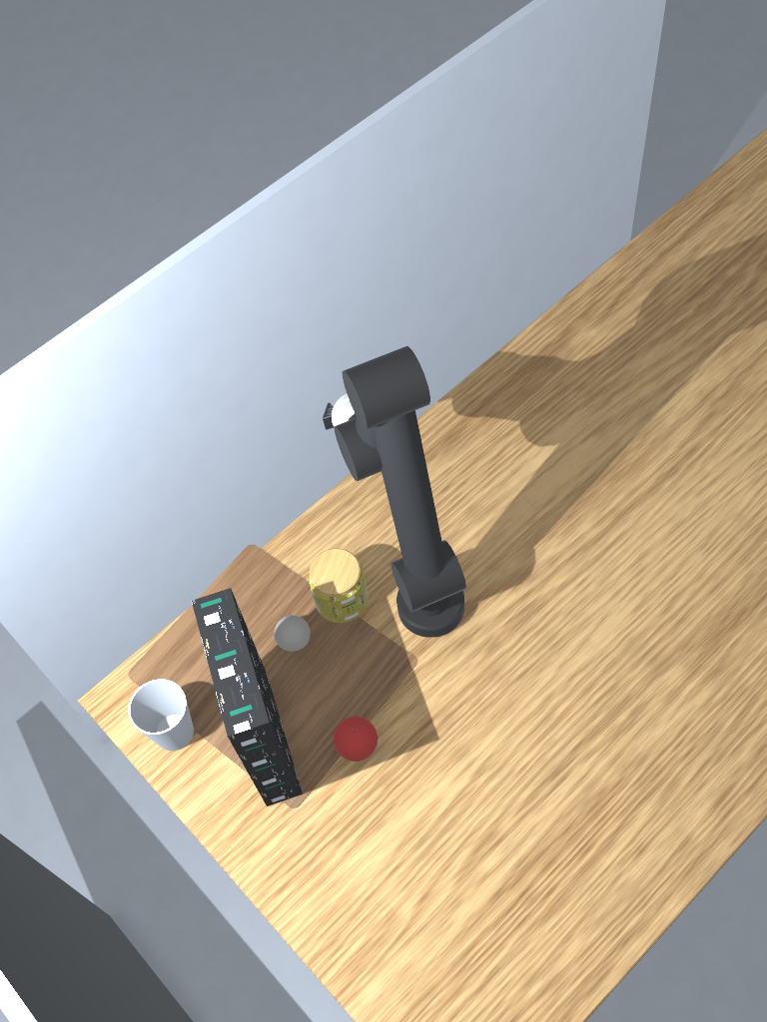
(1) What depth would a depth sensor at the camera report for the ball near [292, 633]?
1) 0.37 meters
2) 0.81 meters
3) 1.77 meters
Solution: 3
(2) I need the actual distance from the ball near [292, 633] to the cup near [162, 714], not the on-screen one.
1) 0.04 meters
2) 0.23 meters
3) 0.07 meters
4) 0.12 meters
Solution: 2
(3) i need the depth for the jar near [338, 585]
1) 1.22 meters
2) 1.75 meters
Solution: 2
